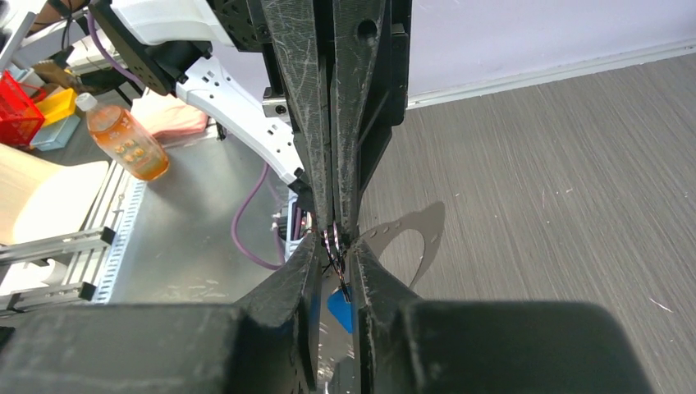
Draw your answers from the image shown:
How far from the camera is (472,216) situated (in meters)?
0.562

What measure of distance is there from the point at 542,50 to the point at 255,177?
2.087ft

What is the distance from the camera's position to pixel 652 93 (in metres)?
0.605

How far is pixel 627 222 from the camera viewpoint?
1.645ft

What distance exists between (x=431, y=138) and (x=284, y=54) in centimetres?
56.4

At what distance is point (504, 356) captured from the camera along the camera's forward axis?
3.2 cm

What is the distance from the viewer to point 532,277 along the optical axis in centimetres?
49.3

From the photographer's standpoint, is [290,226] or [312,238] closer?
[312,238]

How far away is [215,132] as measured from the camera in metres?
0.815

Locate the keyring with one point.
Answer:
[333, 246]

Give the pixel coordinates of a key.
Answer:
(340, 305)

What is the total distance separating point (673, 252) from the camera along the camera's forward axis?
468 mm

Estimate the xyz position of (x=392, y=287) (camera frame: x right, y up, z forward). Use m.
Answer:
(0.012, -0.022, 0.090)

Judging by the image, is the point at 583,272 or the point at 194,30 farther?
the point at 583,272

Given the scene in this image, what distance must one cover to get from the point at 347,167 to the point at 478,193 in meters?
0.497

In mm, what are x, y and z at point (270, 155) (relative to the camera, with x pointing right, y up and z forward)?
(-99, 62, 480)

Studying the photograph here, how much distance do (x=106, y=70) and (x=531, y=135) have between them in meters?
1.314

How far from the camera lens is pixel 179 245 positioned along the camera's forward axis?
2.186 ft

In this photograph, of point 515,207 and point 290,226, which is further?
point 290,226
